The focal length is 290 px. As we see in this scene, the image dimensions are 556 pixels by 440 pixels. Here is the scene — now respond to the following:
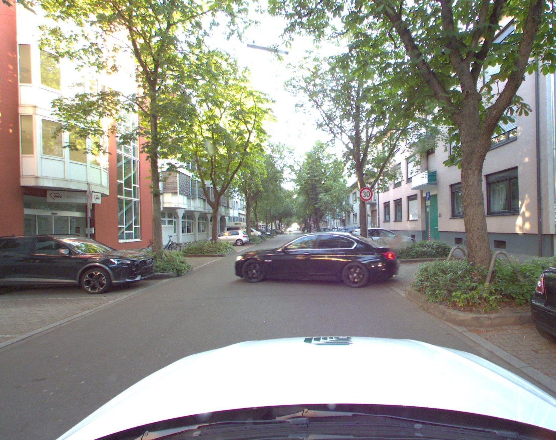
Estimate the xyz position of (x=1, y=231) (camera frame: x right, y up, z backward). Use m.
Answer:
(-10.17, -0.46, -12.82)

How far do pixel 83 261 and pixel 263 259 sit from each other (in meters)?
4.54

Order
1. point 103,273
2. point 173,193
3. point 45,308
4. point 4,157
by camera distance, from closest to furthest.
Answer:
point 45,308, point 103,273, point 4,157, point 173,193

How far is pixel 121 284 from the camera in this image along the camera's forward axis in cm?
865

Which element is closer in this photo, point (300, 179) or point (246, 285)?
point (246, 285)

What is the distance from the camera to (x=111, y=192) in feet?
64.0

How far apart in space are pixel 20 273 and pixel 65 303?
7.02 ft

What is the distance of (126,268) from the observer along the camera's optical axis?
28.2ft

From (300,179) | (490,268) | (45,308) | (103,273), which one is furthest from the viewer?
(300,179)

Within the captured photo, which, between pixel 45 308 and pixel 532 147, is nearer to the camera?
pixel 45 308

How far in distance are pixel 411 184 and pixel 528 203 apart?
11491mm

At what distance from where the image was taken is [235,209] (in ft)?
181

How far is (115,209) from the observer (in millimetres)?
19796

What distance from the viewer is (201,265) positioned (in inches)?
545

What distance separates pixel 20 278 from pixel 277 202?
1410 inches

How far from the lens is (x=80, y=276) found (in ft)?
27.8

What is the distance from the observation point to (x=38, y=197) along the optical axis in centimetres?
1513

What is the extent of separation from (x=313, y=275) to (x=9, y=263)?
7694 millimetres

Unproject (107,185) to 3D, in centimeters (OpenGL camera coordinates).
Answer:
(-872, 175, -1706)

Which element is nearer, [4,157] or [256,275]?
[256,275]

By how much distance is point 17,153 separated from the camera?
1363cm

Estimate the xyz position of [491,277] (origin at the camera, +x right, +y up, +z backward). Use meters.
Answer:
(4.14, -1.10, -5.04)

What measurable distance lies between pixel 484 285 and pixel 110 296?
840cm
